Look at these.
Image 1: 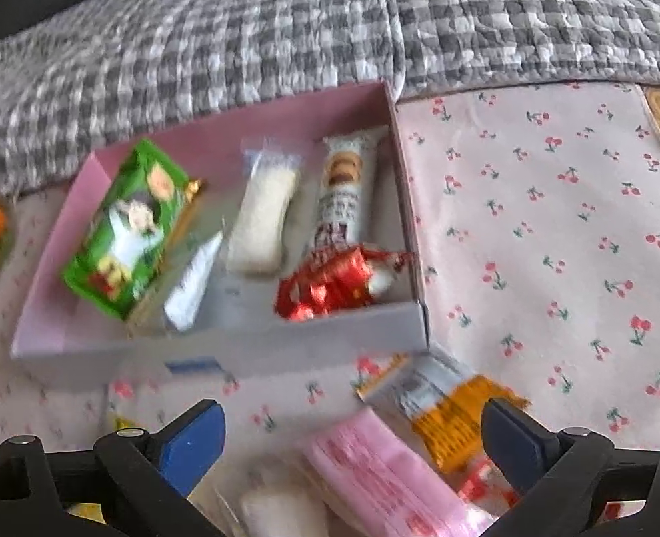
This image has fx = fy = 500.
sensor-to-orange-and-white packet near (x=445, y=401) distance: 21.8 cm
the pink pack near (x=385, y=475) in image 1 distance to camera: 18.5 cm
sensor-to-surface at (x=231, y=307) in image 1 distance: 29.2 cm
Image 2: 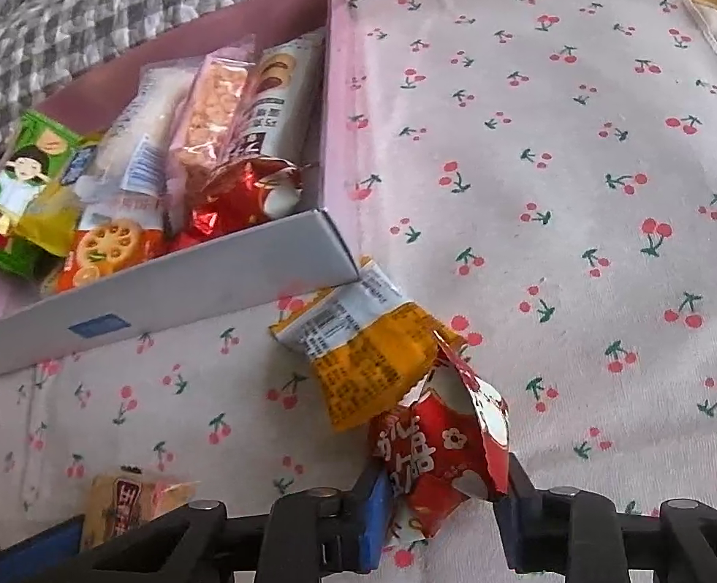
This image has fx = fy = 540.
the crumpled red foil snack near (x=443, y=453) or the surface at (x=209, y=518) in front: the surface at (x=209, y=518)
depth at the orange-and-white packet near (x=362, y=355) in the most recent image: 18.3 cm
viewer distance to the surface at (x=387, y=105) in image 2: 27.3 cm
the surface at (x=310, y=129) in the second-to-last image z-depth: 36.8 cm
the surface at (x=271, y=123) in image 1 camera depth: 36.6 cm
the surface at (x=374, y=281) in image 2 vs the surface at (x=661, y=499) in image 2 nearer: the surface at (x=661, y=499) in image 2
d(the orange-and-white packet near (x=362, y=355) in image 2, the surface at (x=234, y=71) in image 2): 17.0 cm
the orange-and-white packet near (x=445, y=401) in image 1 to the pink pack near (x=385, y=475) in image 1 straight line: 5.0 cm
